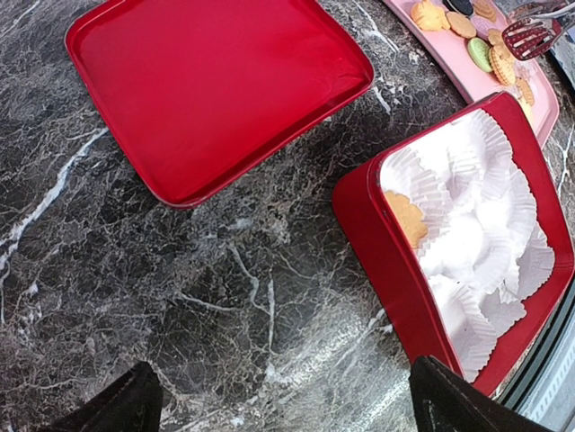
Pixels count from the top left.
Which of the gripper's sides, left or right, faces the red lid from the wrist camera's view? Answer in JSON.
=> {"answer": "left"}
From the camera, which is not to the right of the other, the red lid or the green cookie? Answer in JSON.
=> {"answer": "the red lid"}
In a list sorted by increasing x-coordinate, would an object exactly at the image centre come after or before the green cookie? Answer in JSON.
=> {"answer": "before"}
